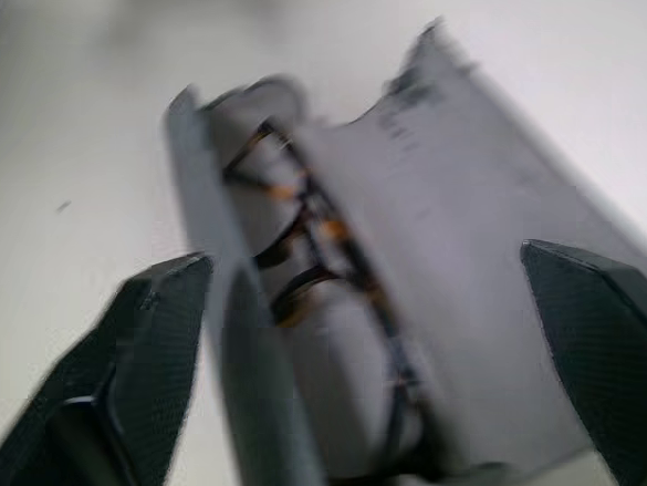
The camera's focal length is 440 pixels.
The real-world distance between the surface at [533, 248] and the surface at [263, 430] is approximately 7 cm.
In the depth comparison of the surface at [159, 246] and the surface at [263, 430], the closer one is the surface at [263, 430].
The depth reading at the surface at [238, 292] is 11 cm.
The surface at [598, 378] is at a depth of 7 cm.
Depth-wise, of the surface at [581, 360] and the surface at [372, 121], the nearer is the surface at [581, 360].
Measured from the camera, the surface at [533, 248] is 10 cm away.
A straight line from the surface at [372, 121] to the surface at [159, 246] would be 11 cm long.
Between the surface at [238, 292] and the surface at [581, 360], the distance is 7 cm.
